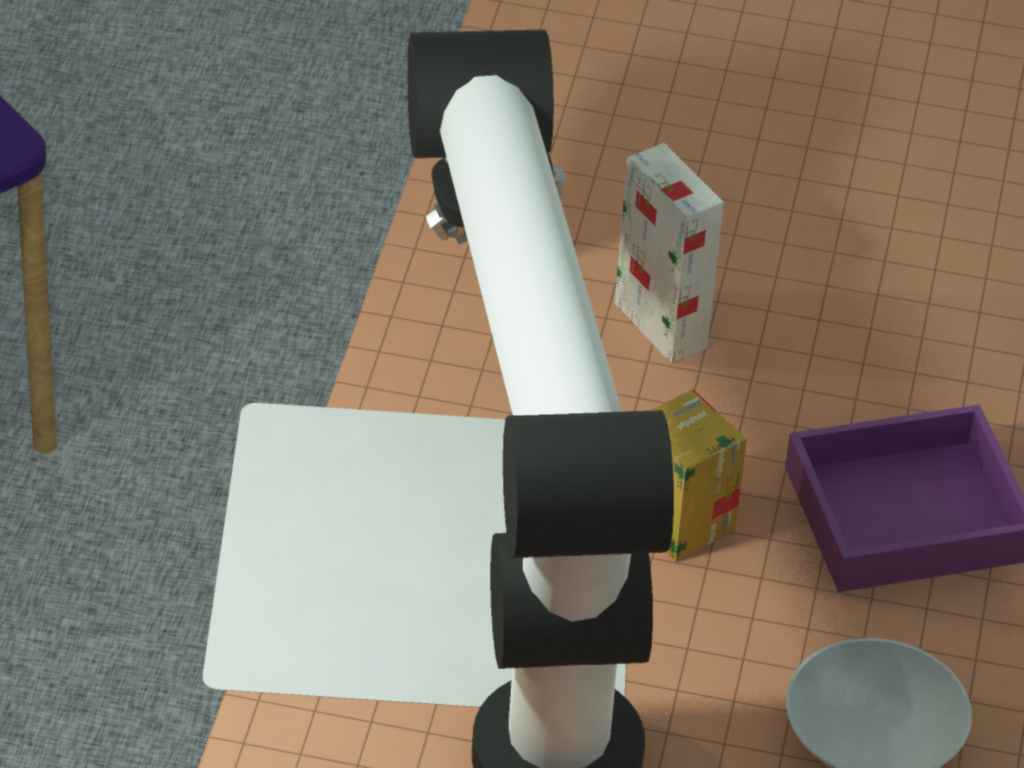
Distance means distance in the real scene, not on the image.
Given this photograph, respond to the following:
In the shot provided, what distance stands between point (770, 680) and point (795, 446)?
23.8 centimetres

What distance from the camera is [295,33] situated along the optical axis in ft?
16.532

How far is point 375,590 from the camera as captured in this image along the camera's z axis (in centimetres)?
315.8

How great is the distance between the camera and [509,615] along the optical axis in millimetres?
2843

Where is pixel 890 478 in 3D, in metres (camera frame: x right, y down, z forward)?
(0.330, 0.082, 3.278)

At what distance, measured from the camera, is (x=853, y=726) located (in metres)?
3.070

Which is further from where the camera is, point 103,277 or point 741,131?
point 103,277

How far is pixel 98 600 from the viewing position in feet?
14.070

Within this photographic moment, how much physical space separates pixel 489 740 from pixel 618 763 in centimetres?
10.5

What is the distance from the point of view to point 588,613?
2.843 metres

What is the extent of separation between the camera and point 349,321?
15.224 ft

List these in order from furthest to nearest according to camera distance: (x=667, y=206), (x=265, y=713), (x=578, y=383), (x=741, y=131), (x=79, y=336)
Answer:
(x=79, y=336) > (x=741, y=131) > (x=667, y=206) > (x=265, y=713) > (x=578, y=383)

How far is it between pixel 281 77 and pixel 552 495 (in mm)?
2336

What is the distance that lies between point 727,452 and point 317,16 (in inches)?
80.71

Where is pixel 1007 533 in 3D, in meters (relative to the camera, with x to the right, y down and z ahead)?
(0.420, 0.127, 3.183)

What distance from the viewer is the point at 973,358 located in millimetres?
3396

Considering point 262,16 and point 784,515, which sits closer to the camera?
point 784,515

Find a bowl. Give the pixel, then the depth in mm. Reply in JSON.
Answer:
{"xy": [878, 706], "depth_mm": 3086}
